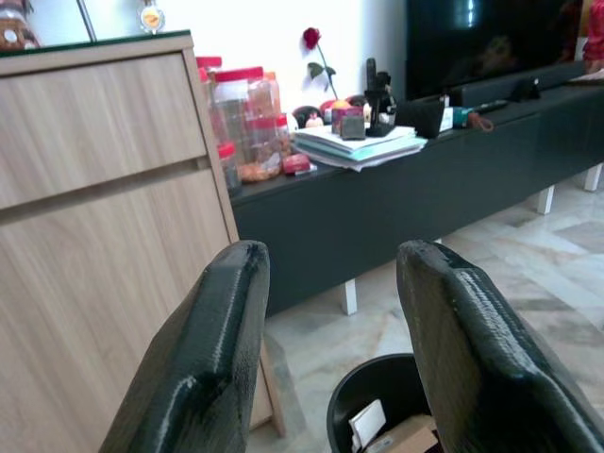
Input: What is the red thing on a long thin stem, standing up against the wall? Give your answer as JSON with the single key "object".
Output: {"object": "rose"}
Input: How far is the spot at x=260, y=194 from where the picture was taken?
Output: Roughly 87.8 cm.
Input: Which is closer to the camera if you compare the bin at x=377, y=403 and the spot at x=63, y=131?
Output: The nearer one is the spot at x=63, y=131.
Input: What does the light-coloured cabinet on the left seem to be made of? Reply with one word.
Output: Wood
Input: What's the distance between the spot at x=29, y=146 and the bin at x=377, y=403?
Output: Roughly 74.1 cm in a straight line.
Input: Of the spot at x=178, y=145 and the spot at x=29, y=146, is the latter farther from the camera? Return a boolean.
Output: false
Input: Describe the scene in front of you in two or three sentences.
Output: I'm looking at a room with a shiny, marble-like floor, where a long dark low cabinet on white legs runs along the wall with a large black screen above it. Clear containers with red lids, a stack of papers and various small items sit on the cabinet, and a pale wood-grain cabinet stands on the left. Between my two dark gripper fingers, a round black bin on the floor holds a few pieces of rubbish.
